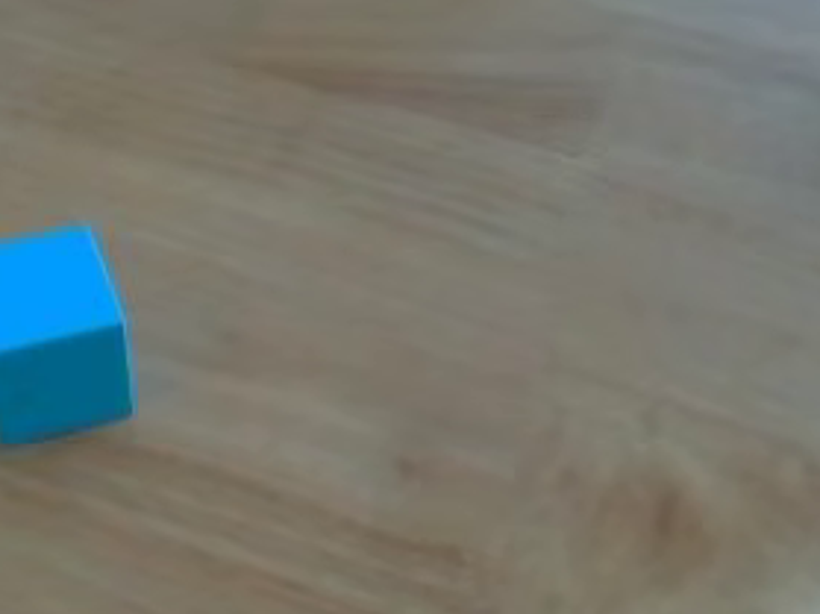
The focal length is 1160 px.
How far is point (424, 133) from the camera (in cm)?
31.7
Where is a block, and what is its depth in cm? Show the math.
Location: (42, 309)
Endpoints: (27, 239), (65, 432)
Apparent span = √((65 - 27)² + (432 - 239)²) = 197 px
Actual span ≈ 4.1 cm
Distance from the camera = focal length × actual span / apparent span = 1160 × 4.1 / 197 = 24.1 cm
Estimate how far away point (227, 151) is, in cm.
30.8
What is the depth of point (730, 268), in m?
0.29
